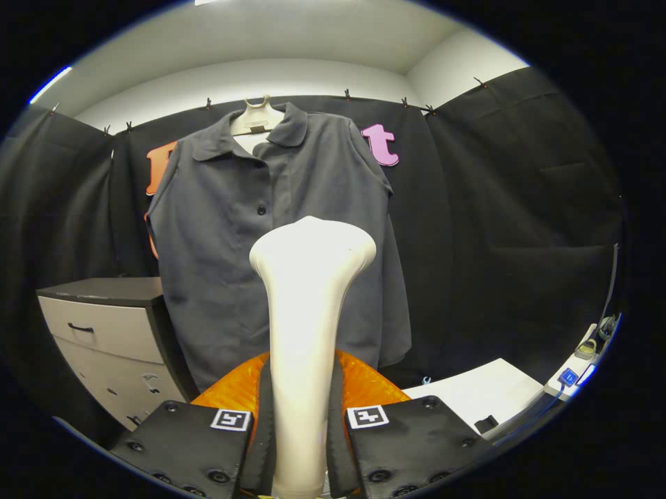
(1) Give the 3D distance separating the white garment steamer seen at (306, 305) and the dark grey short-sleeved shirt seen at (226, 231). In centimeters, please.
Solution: 30.4 cm
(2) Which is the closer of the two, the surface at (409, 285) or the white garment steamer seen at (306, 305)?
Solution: The white garment steamer seen at (306, 305)
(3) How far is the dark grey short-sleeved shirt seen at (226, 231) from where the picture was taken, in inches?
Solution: 14.4 in
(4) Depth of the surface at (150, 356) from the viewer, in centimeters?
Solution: 30.9 cm
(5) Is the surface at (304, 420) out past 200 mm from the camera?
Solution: No
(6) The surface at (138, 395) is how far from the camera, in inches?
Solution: 11.8 in
